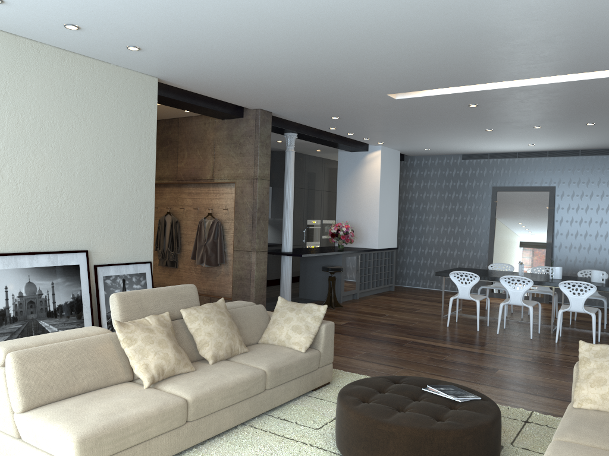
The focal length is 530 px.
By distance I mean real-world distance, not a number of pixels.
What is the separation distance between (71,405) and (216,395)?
0.89m

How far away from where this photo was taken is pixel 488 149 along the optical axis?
10.5 m

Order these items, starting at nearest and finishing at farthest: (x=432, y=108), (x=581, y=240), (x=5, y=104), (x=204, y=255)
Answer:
1. (x=5, y=104)
2. (x=432, y=108)
3. (x=204, y=255)
4. (x=581, y=240)

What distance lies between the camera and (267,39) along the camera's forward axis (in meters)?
4.39

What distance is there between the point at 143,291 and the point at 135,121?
2.35 meters

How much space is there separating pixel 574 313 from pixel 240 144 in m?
6.42

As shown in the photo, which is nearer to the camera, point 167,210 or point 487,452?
point 487,452

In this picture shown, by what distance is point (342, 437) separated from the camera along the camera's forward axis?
330cm

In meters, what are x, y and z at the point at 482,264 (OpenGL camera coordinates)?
(3.76, -0.77, -11.17)

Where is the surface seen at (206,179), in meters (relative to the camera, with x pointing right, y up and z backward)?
(-1.45, 0.73, -7.80)

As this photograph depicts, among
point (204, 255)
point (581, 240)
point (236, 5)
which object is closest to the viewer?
point (236, 5)

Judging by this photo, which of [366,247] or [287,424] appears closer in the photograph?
[287,424]

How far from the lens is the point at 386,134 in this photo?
9.09m

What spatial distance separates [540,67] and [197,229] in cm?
509

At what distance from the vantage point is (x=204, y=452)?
3332mm

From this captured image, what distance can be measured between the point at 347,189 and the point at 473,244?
2.98 meters

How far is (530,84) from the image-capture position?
5.57 meters

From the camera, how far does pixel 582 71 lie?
501 centimetres

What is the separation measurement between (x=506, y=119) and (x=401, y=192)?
4820 millimetres

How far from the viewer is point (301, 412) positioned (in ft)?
13.3

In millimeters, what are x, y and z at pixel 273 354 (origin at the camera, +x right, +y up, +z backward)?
(-257, -1039, -4335)

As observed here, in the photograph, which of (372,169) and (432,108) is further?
(372,169)

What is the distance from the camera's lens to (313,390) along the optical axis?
4.56 m
